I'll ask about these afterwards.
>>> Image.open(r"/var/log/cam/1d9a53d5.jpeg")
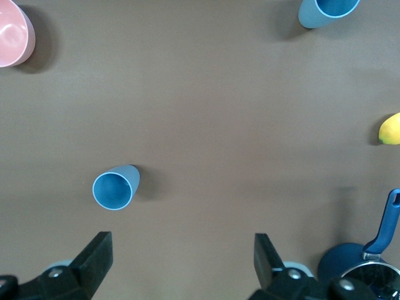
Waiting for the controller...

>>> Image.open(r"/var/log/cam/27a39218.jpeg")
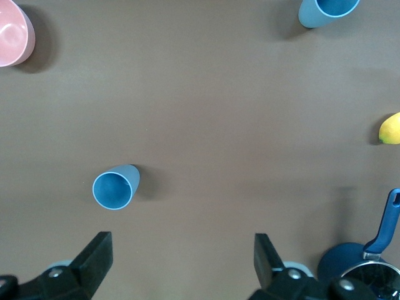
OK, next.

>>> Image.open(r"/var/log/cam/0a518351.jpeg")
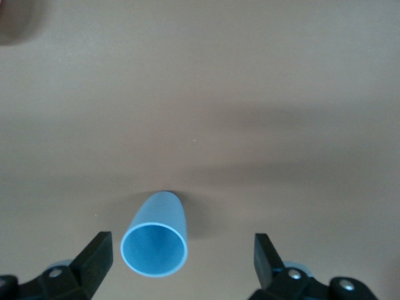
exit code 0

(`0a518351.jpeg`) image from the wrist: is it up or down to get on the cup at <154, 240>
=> down
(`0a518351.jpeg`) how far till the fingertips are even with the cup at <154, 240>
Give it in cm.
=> about 17.0 cm
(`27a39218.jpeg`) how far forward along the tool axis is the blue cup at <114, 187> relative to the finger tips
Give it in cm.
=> about 36.4 cm
